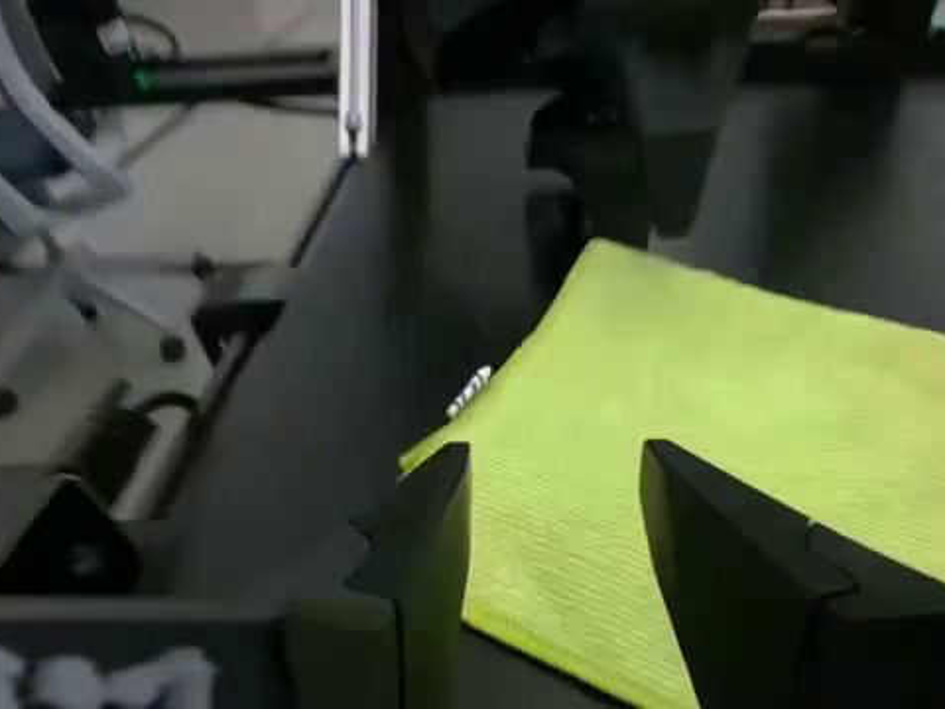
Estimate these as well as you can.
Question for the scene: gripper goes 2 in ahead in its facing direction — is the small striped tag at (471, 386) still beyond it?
Yes.
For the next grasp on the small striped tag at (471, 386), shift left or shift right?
The small striped tag at (471, 386)? left.
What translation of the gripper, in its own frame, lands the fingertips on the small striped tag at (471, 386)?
Move 0.7 in to the left, 1.3 in down and 4.4 in forward.
